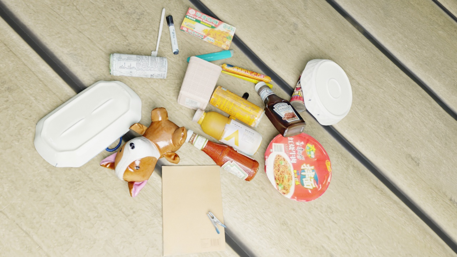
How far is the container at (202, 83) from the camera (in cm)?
88.1
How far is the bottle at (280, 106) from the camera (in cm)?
91.1
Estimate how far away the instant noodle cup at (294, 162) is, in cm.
88.3
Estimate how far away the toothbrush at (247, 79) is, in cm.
97.0
